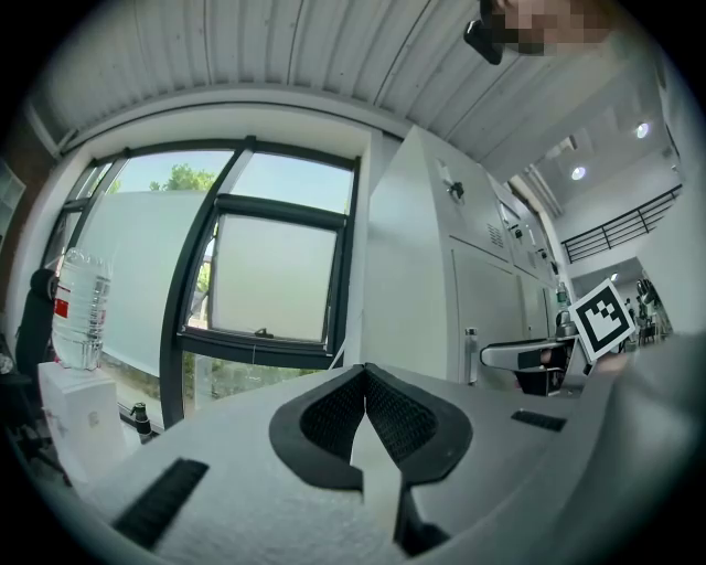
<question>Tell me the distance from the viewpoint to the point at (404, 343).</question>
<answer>Roughly 346 millimeters.</answer>
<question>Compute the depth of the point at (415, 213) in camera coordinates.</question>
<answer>Roughly 376 millimeters.</answer>
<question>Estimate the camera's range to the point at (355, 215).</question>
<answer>Roughly 1023 millimeters.</answer>
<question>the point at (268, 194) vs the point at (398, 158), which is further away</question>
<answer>The point at (268, 194).</answer>
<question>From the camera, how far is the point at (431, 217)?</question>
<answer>Roughly 313 millimeters.</answer>
